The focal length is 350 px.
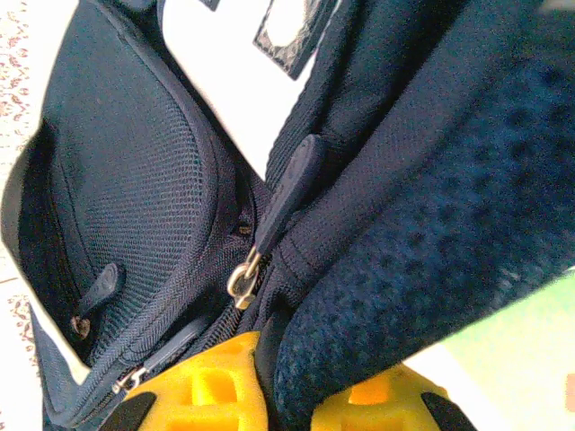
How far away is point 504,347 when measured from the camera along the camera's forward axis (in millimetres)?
170

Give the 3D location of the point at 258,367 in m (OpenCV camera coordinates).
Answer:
(-0.006, 0.030, 0.072)

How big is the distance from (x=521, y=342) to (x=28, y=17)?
1.931 ft

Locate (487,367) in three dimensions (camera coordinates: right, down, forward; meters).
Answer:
(0.102, 0.076, 0.179)

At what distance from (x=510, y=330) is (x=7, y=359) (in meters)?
0.89

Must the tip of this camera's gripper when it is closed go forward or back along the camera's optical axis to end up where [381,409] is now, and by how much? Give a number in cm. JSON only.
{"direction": "back", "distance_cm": 3.5}

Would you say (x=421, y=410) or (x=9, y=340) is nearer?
(x=421, y=410)

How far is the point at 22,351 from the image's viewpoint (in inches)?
28.43

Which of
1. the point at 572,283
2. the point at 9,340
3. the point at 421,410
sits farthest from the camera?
the point at 9,340

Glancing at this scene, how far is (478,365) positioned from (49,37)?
58.7 cm

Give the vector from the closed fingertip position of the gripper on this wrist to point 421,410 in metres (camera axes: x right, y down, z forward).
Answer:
(0.021, -0.004, -0.036)

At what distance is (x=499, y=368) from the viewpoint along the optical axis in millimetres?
175

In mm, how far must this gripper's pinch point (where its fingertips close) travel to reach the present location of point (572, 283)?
129

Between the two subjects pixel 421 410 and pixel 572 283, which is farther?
pixel 572 283

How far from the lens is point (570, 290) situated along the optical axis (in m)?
0.15

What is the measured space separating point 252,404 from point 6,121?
632 mm

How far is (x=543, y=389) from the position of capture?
6.42 inches

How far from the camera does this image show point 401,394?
62 millimetres

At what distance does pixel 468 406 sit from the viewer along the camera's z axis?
190 mm

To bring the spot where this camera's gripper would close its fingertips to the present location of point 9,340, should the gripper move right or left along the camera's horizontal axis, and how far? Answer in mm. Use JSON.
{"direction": "left", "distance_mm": 576}

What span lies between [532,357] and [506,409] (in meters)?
0.04

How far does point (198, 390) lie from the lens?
2.73 inches

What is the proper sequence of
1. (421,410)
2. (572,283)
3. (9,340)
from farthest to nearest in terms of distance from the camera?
(9,340), (572,283), (421,410)

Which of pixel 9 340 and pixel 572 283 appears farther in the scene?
pixel 9 340

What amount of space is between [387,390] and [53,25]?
57.4cm

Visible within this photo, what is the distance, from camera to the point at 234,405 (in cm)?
6.0

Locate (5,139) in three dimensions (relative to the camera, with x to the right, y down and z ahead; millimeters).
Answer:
(-429, -122, 532)
